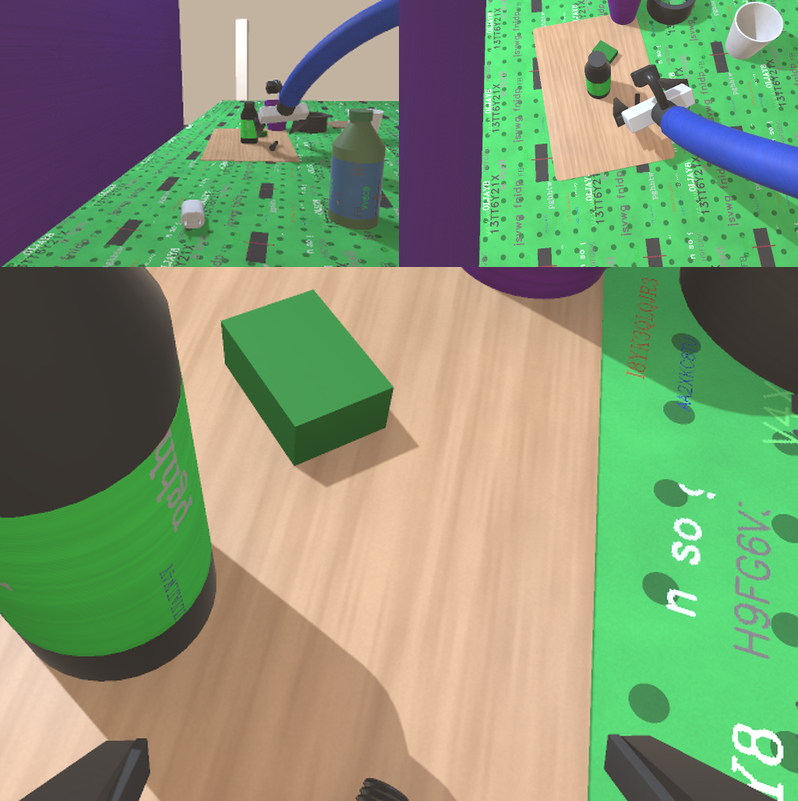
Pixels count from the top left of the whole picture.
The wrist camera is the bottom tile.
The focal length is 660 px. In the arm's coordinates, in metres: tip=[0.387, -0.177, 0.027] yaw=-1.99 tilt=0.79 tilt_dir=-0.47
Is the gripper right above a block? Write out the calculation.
Block: pixel (305, 375)
Spot straight below the gripper: (360, 785)
Offset right in the image ≈ -0.012 m
Offset up in the image ≈ 0.099 m
Image right, in the arm's axes = (cos(yaw), sin(yaw)) = (cos(-1.99), sin(-1.99)) = (-0.407, -0.913)
Image up, in the arm's axes = (-sin(yaw), cos(yaw)) = (0.913, -0.407)
Move = offset right · image right + offset up · image up = -0.012 · (-0.407, -0.913) + 0.099 · (0.913, -0.407) = (0.095, -0.029) m
New position = tip + move = (0.387, -0.177) + (0.095, -0.029) = (0.482, -0.206) m
Distance to move = √(0.095² + (-0.029)²) = 0.099 m
Lined up (within 0.02 m)? 0.099 ≥ 0.02, so no
